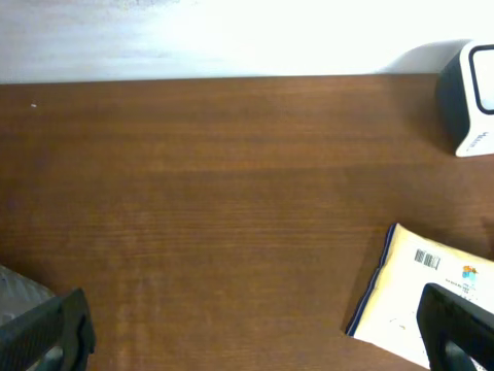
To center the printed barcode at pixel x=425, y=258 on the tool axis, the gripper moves 187 millimeters right and 162 millimeters down.
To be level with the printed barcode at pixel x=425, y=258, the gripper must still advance 227 millimeters.
